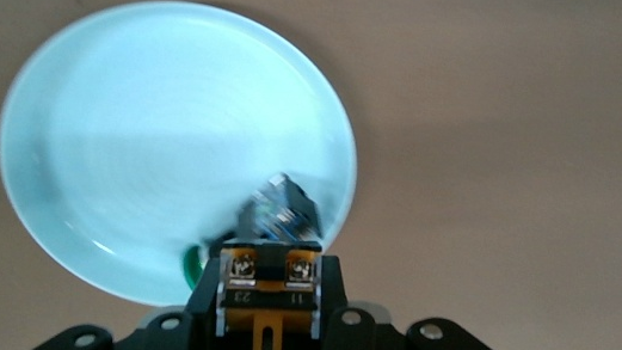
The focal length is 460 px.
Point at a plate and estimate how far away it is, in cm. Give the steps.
Position in the image: (153, 112)
Endpoints: (14, 207), (329, 83)
Apparent span = √((329 - 14)² + (207 - 83)²) = 339 px
Physical span ≈ 18.0 cm
Distance from the camera = focal length · physical span / apparent span = 460 · 18.0 / 339 = 24.4 cm
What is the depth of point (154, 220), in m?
0.274
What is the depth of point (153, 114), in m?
0.249
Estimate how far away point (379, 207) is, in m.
0.285
